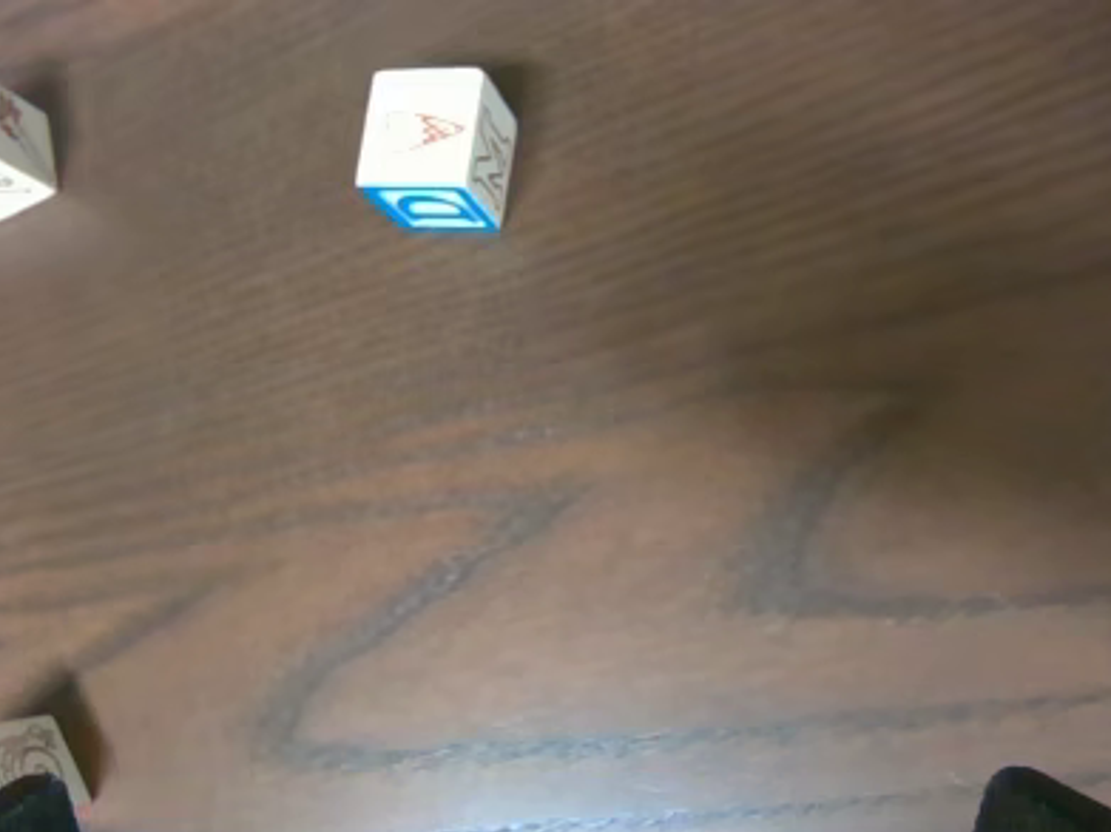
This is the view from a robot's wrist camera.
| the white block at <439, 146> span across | 3.9 cm. |
